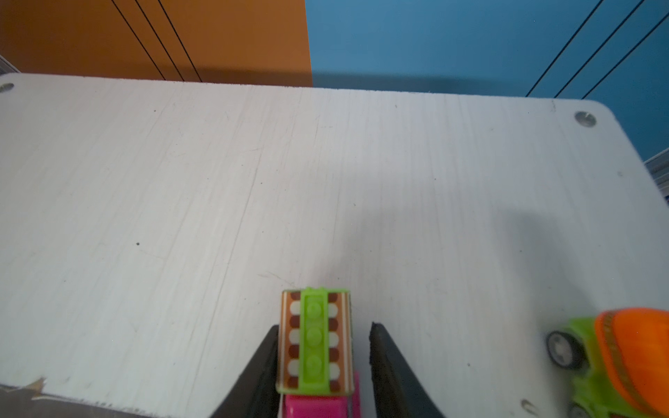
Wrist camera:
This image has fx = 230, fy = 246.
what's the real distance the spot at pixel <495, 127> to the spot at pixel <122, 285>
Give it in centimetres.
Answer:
Estimated: 24.3 cm.
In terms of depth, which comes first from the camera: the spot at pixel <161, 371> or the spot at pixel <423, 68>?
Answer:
That's the spot at pixel <161, 371>.
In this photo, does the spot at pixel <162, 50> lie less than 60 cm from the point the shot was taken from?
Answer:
yes
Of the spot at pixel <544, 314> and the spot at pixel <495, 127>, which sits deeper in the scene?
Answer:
The spot at pixel <495, 127>, by depth.
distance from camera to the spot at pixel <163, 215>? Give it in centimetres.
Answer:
It's 14.1 cm away.
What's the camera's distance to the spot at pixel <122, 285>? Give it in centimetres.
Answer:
Somewhere near 12.3 cm.
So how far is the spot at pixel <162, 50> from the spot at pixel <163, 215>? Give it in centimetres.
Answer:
My estimate is 37.3 cm.
